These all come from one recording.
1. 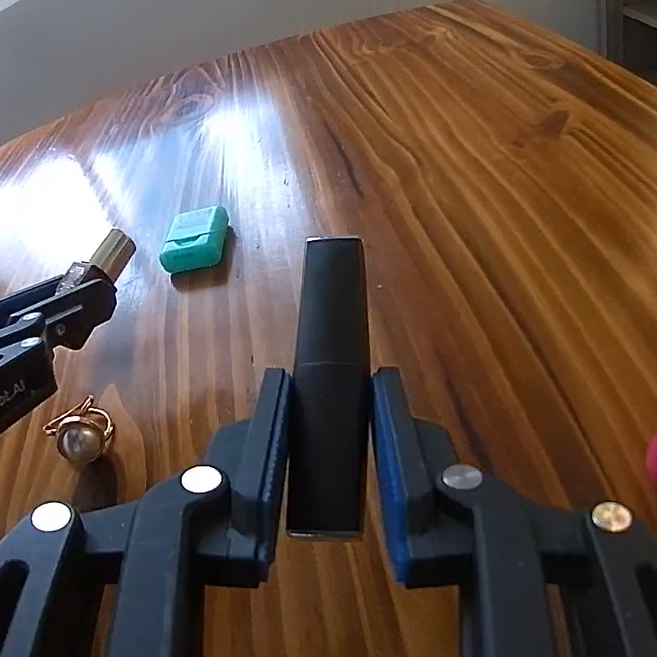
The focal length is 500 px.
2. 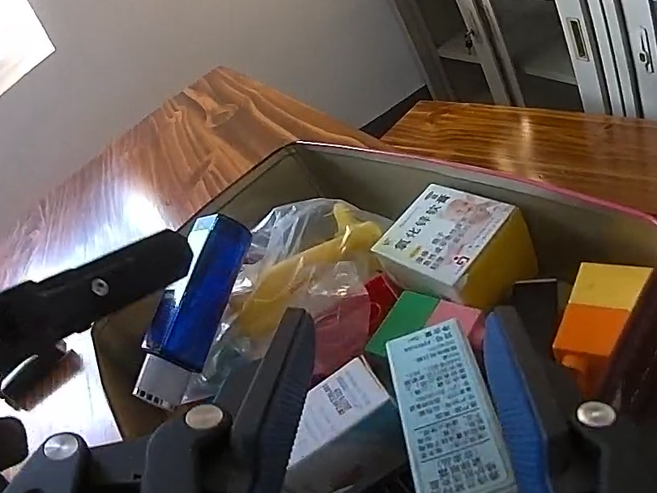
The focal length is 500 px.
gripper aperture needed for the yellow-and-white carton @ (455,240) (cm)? Measured across, the yellow-and-white carton @ (455,240) comes to 6.8 cm.
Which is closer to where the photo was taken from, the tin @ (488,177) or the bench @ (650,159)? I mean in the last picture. Of the two, the tin @ (488,177) and the bench @ (650,159), the one nearest the camera is the tin.
